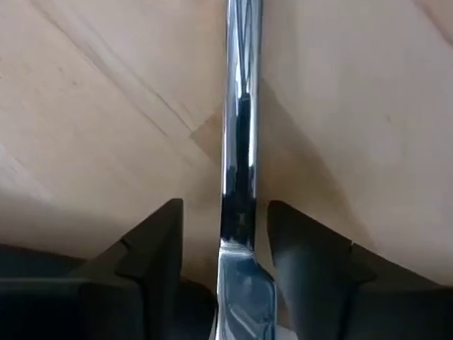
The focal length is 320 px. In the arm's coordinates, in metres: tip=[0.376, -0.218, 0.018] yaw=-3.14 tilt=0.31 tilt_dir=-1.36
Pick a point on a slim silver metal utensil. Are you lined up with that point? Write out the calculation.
Slim silver metal utensil: pixel (247, 290)
Where the gripper would land: (227, 220)
Offset right in the picture ≈ 0.006 m
Offset up in the picture ≈ -0.022 m
Picture right, in the arm's axes = (cos(yaw), sin(yaw)) = (cos(-3.14), sin(-3.14)) = (-1.000, -0.002)
Picture up, in the arm's axes = (-sin(yaw), cos(yaw)) = (0.002, -1.000)
Move = offset right × picture right + offset up × picture up = 0.006 × (-1.000, -0.002) + (-0.022) × (0.002, -1.000) = (-0.006, 0.022) m
New position = tip + move = (0.376, -0.218) + (-0.006, 0.022) = (0.370, -0.196) m
Distance to move = √((-0.006)² + 0.022²) = 0.023 m
Lined up (within 0.02 m)? 0.023 ≥ 0.02, so no
